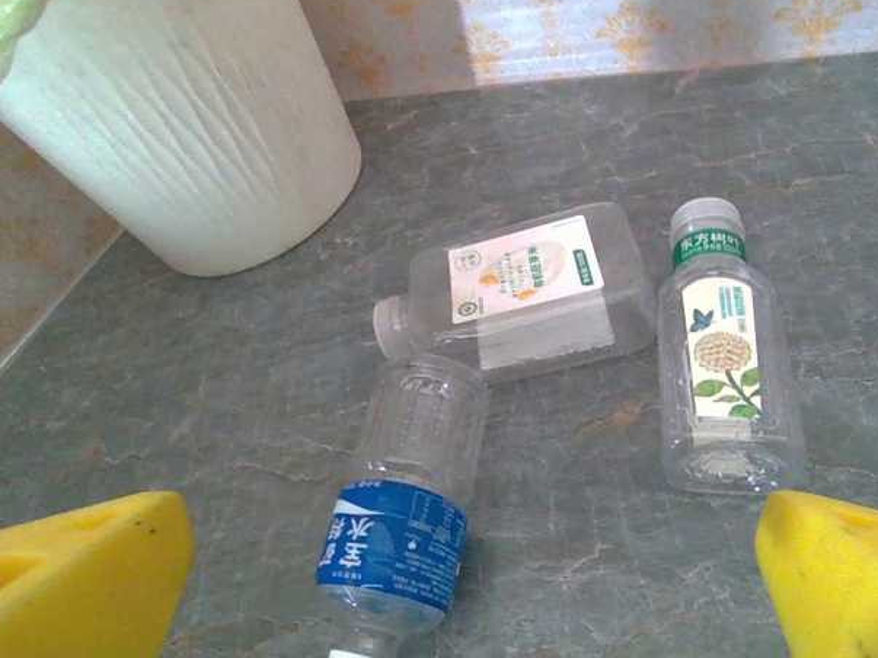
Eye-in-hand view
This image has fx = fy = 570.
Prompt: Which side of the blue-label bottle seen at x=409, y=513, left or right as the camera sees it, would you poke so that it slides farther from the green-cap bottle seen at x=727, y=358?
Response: right

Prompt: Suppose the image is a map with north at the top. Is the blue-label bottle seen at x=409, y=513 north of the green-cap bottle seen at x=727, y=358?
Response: no

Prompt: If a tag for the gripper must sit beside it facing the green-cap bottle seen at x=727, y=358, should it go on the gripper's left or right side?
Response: right

